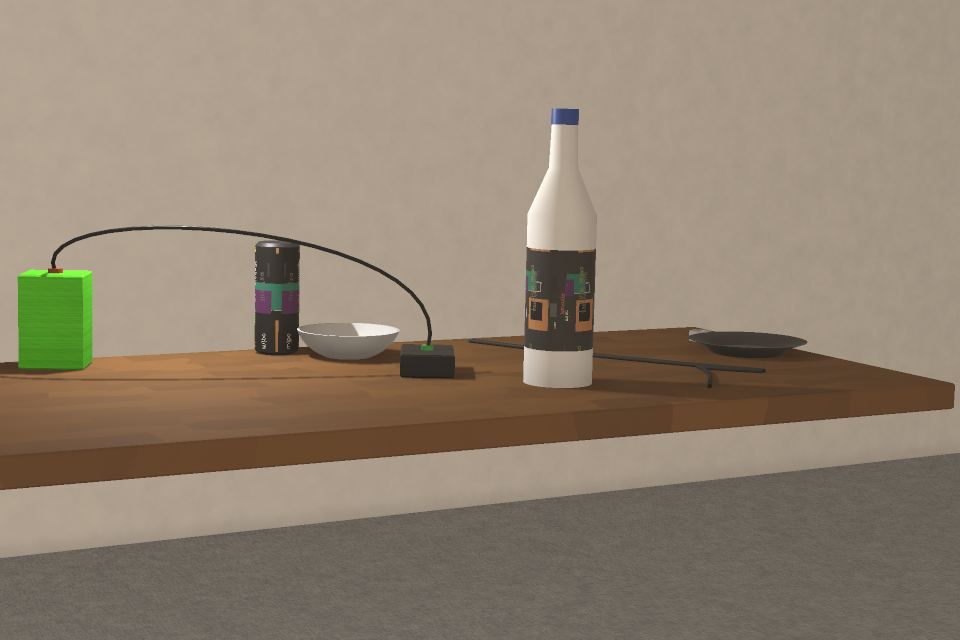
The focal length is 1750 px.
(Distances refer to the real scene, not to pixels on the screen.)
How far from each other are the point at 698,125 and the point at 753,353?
2963 millimetres

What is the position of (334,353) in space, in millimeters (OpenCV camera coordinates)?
(-171, 39, 2052)

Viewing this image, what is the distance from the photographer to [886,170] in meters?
5.41

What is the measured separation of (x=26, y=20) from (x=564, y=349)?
2.55 metres

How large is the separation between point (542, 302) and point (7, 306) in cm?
251.1

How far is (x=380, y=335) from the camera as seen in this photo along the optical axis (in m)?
2.05

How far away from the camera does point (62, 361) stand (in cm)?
194.3

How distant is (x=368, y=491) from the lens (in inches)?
182.89

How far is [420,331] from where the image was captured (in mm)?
4664

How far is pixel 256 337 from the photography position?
2.09 metres

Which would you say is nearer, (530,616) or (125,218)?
(530,616)

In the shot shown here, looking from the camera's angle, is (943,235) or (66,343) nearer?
(66,343)

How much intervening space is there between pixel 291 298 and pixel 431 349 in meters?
0.21

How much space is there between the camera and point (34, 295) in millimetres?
1932

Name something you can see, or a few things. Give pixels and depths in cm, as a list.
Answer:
- can (277, 297): 207.5 cm
- bowl (348, 344): 203.6 cm

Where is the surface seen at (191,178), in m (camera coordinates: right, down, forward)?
(-0.709, -0.348, 4.296)

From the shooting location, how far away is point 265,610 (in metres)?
3.80

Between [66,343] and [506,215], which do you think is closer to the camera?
[66,343]
